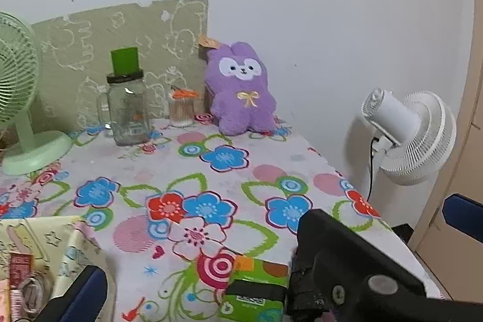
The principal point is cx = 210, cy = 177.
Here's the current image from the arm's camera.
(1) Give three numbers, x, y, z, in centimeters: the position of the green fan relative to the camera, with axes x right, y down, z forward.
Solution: (-33.5, -18.0, 33.1)
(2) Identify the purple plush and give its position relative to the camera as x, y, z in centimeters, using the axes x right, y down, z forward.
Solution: (4.3, -23.0, 53.4)
